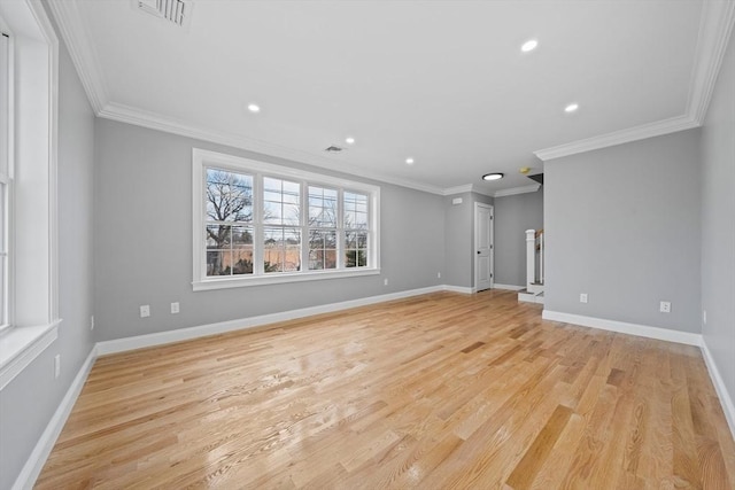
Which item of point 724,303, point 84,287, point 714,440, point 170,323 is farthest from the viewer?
point 170,323

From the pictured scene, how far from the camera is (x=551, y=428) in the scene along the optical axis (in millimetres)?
1667

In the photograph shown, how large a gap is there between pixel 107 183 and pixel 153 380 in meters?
2.00

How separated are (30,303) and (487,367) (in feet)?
10.2

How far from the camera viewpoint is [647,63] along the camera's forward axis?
7.12 ft

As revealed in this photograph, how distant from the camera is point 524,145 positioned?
384cm

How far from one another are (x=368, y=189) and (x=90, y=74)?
12.3ft

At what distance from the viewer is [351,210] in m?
5.12

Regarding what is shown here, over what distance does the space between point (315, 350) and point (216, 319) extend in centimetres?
143

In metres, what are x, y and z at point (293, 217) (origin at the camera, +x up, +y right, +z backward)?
(0.42, -1.12, -4.27)

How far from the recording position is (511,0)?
5.31ft

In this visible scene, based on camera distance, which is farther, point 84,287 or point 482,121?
point 482,121

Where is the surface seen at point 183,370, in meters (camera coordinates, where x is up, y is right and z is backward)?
(-1.10, -1.61, -2.46)

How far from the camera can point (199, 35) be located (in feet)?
6.26

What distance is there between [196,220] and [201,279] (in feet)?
2.30

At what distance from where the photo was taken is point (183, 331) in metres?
3.21

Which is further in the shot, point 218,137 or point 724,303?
point 218,137

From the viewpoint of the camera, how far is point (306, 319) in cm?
412

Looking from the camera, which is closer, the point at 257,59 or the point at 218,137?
the point at 257,59

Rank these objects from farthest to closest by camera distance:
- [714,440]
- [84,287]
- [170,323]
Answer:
[170,323], [84,287], [714,440]

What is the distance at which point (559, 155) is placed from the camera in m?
3.96

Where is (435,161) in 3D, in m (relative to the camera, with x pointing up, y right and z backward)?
(1.39, 1.13, -4.65)

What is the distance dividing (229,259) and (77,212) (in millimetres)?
1613
